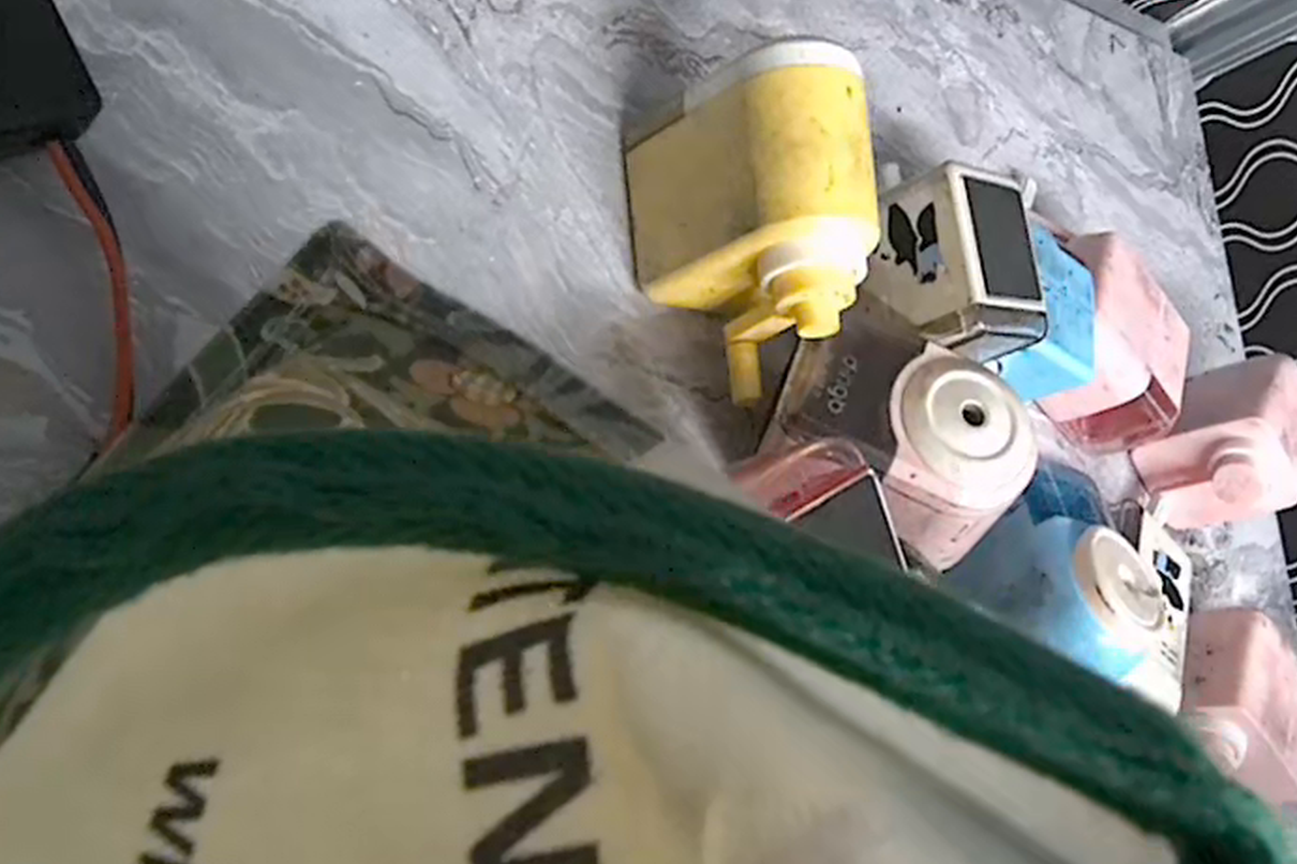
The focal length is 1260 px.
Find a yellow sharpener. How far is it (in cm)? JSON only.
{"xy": [754, 175], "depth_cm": 40.0}
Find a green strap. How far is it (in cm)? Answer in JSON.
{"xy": [1129, 767], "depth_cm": 8.6}
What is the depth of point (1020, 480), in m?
0.44
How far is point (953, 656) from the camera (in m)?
0.09
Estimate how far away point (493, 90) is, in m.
0.41
